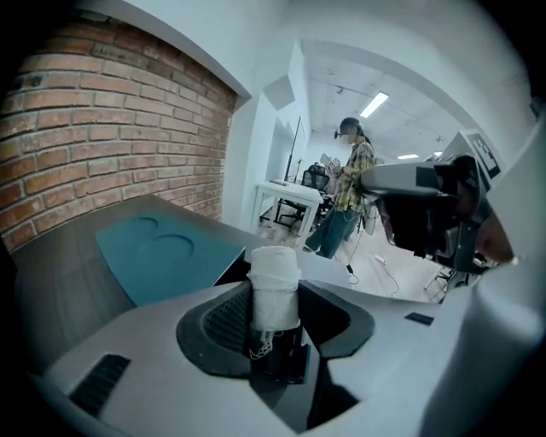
Query: How far apart, point to point, are the surface at [171, 284] and the surface at [222, 268]? I need it in centimetres.
Result: Approximately 6.4 centimeters
Query: Determine the distance from the surface at [323, 122] to the surface at [235, 241]. I need it in centimetres.
Result: Approximately 492.4 centimeters
Query: How far away does the surface at [323, 122] sit from the point where this was shot? I need it in centimetres.
Result: Approximately 356.1 centimeters
Query: camera to the surface at [222, 268] distance pls
I need it in centimetres.
Result: Approximately 15.3 centimeters
Query: camera to the surface at [235, 241] distance pls
I need it in centimetres.
Result: Approximately 31.6 centimeters
Query: Is the separation between the surface at [317, 198] and the camera under 50 centimeters? True or false?
Result: False
Query: camera to the surface at [302, 293] distance pls
I need it in centimetres.
Result: Approximately 9.0 centimeters
Query: What's the distance to the surface at [171, 284] from the camera position? I need it in centimetres.
Result: Approximately 10.9 centimeters
